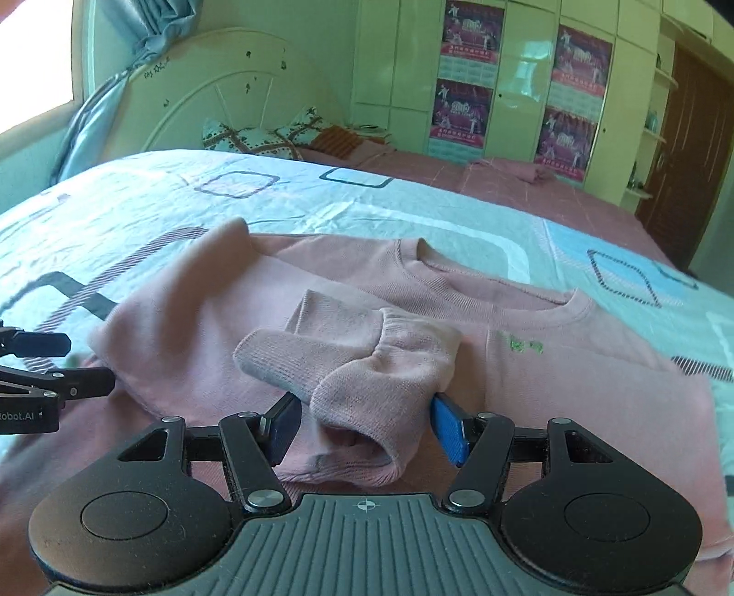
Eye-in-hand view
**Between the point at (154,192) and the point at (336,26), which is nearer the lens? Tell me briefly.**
Closer: the point at (154,192)

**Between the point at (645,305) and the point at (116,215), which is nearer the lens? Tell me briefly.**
Closer: the point at (645,305)

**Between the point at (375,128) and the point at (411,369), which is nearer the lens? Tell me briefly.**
Closer: the point at (411,369)

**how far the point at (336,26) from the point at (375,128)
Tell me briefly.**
~82.0 cm

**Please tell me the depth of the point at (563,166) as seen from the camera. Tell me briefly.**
About 188.6 cm from the camera.

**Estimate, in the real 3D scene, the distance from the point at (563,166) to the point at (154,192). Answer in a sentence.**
My estimate is 235.8 cm.

